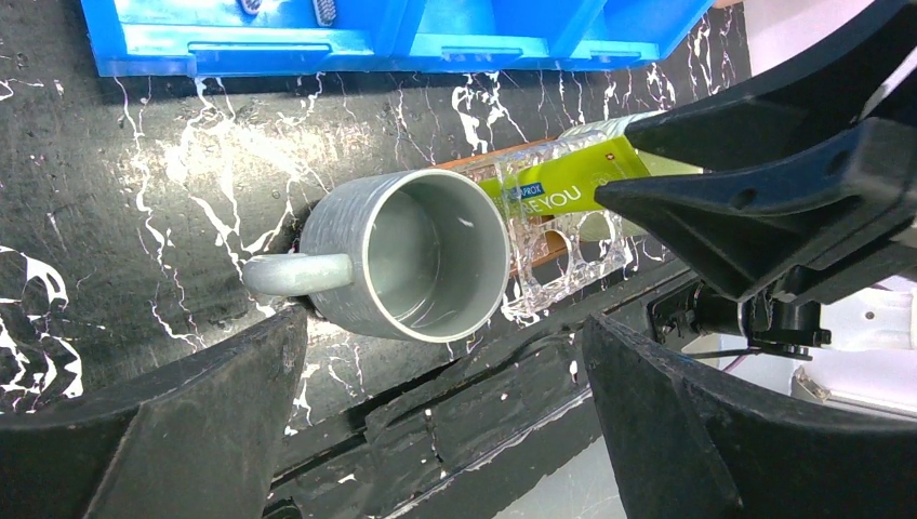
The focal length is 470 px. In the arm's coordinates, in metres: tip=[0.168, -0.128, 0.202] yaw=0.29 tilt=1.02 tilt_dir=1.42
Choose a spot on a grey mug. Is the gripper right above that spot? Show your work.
Grey mug: pixel (399, 265)
Where the gripper would land: (279, 292)
Gap right in the picture: about 0.070 m
Gap up in the picture: about 0.018 m
Picture right, in the arm's axes = (cos(yaw), sin(yaw)) = (cos(0.29), sin(0.29)) = (0.958, 0.286)
Picture up, in the arm's axes = (-sin(yaw), cos(yaw)) = (-0.286, 0.958)
Move = gap right * picture right + gap up * picture up = 0.070 * (0.958, 0.286) + 0.018 * (-0.286, 0.958) = (0.062, 0.037) m
Goal = tip + move = (0.168, -0.128) + (0.062, 0.037) = (0.230, -0.091) m
Distance to move = sqrt(0.062^2 + 0.037^2) = 0.072 m
Lined up (within 0.02 m)? 0.072 >= 0.02, so no
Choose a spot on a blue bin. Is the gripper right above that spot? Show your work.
Blue bin: pixel (196, 38)
Where the gripper would land: (279, 292)
Gap right in the picture: about -0.056 m
Gap up in the picture: about 0.130 m
Picture right, in the arm's axes = (cos(yaw), sin(yaw)) = (cos(0.29), sin(0.29)) = (0.958, 0.286)
Picture up, in the arm's axes = (-sin(yaw), cos(yaw)) = (-0.286, 0.958)
Move = gap right * picture right + gap up * picture up = -0.056 * (0.958, 0.286) + 0.130 * (-0.286, 0.958) = (-0.091, 0.109) m
Goal = tip + move = (0.168, -0.128) + (-0.091, 0.109) = (0.077, -0.019) m
Distance to move = sqrt((-0.091)^2 + 0.109^2) = 0.142 m
Lined up (within 0.02 m)? 0.142 >= 0.02, so no
